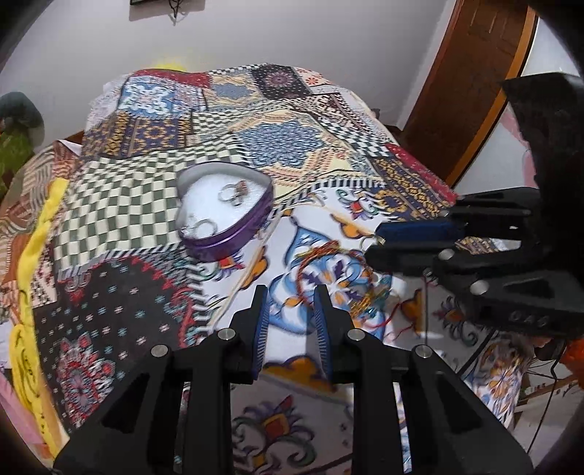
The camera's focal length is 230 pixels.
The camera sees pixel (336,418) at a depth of 8.7 centimetres.
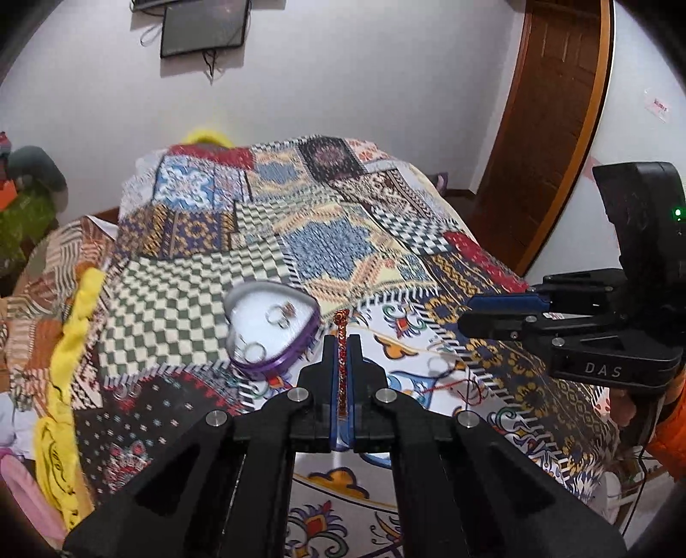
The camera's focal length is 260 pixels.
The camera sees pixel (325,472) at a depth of 14.3 centimetres.
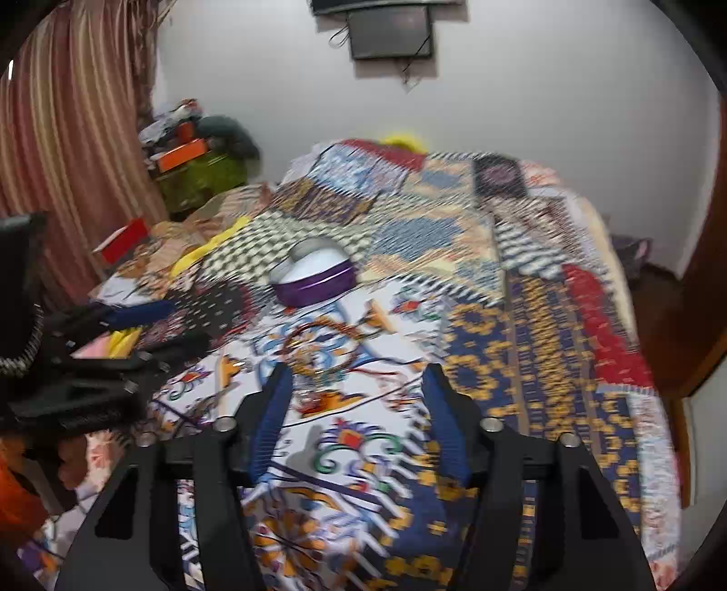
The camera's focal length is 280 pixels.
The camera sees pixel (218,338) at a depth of 27.8 centimetres.
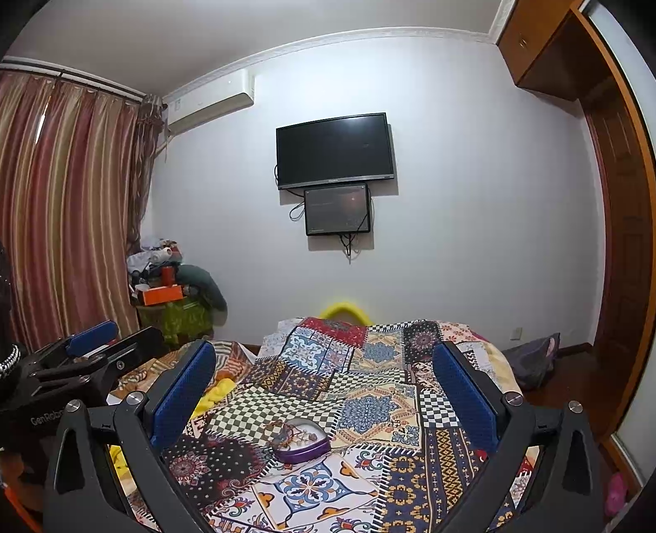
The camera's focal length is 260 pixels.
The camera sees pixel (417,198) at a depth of 145.3 centimetres.
